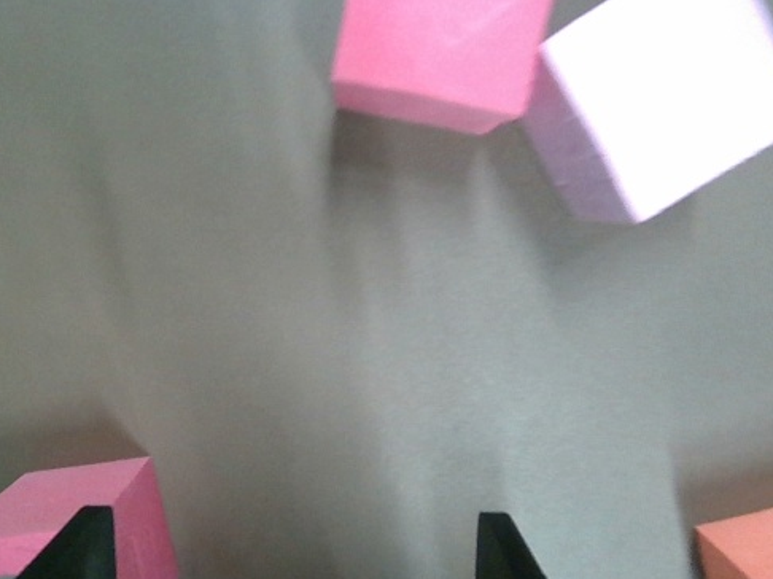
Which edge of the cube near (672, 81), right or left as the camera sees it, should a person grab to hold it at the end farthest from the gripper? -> right
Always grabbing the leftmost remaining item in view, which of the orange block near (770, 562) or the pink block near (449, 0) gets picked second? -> the orange block
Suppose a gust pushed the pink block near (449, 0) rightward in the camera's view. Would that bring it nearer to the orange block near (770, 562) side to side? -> yes
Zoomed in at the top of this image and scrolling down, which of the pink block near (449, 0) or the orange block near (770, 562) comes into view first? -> the pink block
